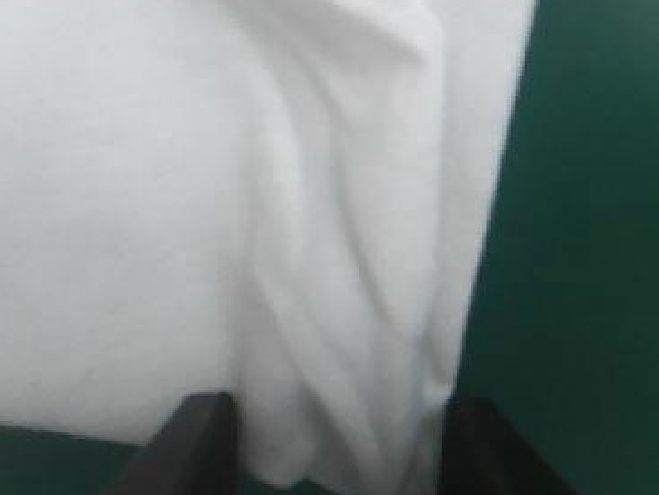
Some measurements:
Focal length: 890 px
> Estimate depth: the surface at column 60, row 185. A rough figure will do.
12 centimeters
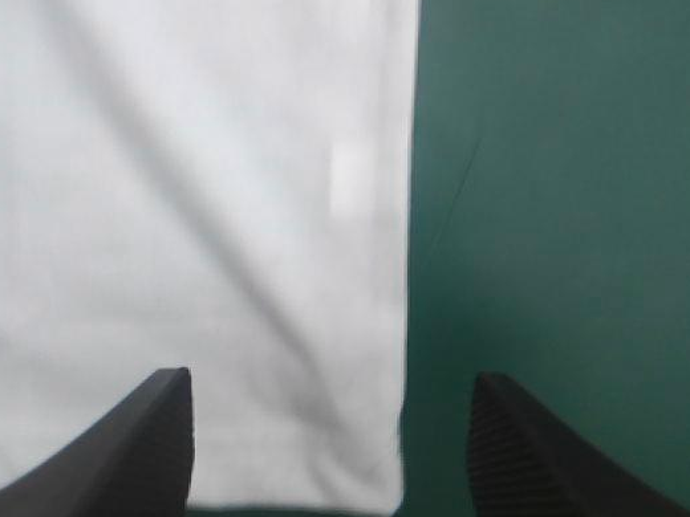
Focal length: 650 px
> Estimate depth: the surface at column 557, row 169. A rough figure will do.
19 centimeters
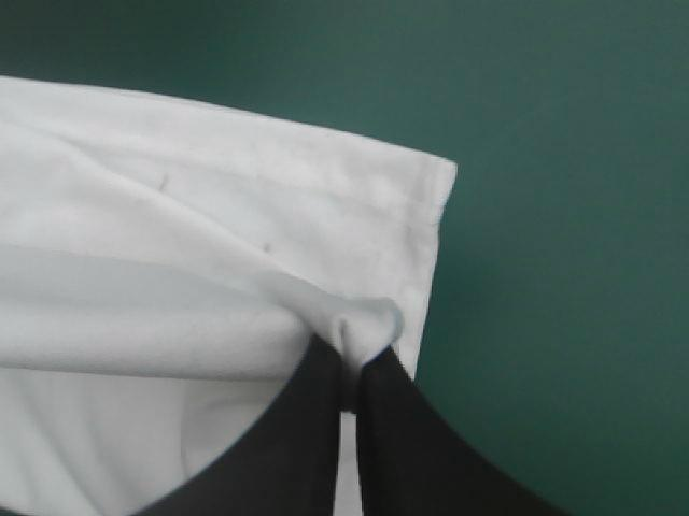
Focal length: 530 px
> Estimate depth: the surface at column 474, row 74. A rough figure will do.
20 centimeters
